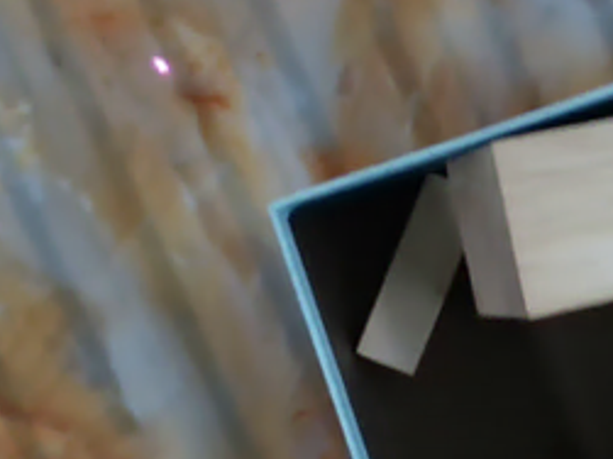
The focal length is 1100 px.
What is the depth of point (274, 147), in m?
0.432
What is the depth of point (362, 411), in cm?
42.7
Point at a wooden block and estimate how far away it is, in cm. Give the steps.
Pixel: (562, 191)
Endpoints: (548, 129), (588, 306)
Span in pixels = √((588 − 548)² + (306 − 129)²) = 181 px
Physical span ≈ 5.9 cm
Depth = focal length × physical span ÷ span in pixels = 1100 × 5.9 ÷ 181 = 35.9 cm
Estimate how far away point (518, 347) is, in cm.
42.7
